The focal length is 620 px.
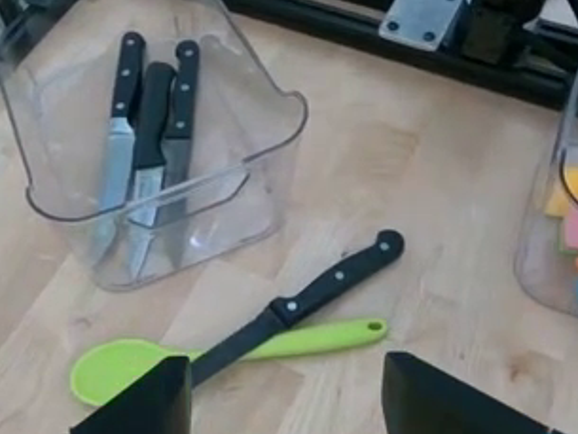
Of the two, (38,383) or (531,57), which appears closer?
(38,383)

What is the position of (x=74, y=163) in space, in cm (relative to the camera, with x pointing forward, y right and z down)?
(47.4, -17.0, -4.2)

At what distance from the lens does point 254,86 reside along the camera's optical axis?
52.2 cm

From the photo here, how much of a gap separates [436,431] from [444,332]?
33.1 cm

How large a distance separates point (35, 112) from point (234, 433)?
1.046 feet

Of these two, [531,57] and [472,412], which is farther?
[531,57]

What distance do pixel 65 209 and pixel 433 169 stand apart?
27.8 cm

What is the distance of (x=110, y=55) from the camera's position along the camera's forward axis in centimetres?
54.1

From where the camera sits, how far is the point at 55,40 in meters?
0.554

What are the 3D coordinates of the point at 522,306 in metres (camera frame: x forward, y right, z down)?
(0.413, 0.150, 0.059)

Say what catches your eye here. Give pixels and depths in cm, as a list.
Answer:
- spoon (114, 370): 36.9 cm
- knife (315, 296): 39.7 cm

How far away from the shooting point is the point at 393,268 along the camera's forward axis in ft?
1.404

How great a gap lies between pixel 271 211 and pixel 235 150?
6.4 cm

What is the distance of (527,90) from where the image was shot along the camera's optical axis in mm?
508

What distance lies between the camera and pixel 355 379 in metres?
0.382

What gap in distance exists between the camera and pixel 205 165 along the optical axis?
0.471 m

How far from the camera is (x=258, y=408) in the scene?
0.370 metres

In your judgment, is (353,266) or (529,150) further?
(529,150)
